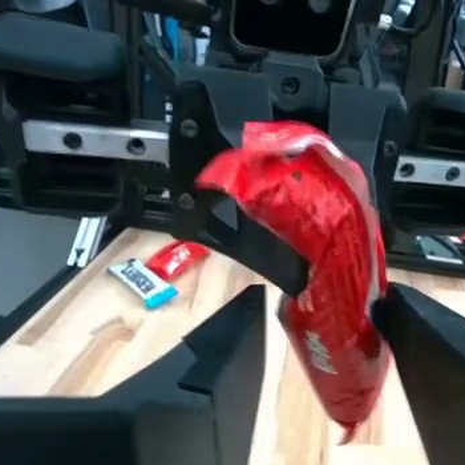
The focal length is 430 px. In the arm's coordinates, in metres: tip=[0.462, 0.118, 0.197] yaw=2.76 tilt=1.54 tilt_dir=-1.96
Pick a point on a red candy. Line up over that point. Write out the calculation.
Red candy: pixel (320, 231)
Going straight down, the gripper lands: below the image
Offset right in the image ≈ -0.010 m
Offset up in the image ≈ -0.017 m, ignoring height (the point only appears above the landing spot because of the viewpoint)
Image right, in the arm's axes = (cos(yaw), sin(yaw)) = (cos(2.76), sin(2.76)) = (-0.928, 0.372)
Image up, in the arm's axes = (-sin(yaw), cos(yaw)) = (-0.372, -0.928)
Move = offset right * image right + offset up * image up = -0.010 * (-0.928, 0.372) + (-0.017) * (-0.372, -0.928) = (0.016, 0.012) m
New position = tip + move = (0.462, 0.118) + (0.016, 0.012) = (0.478, 0.130) m
Distance to move = sqrt(0.016^2 + 0.012^2) = 0.02000 m
Lined up to begin with (within 0.02 m)? 0.02000 >= 0.02, so no
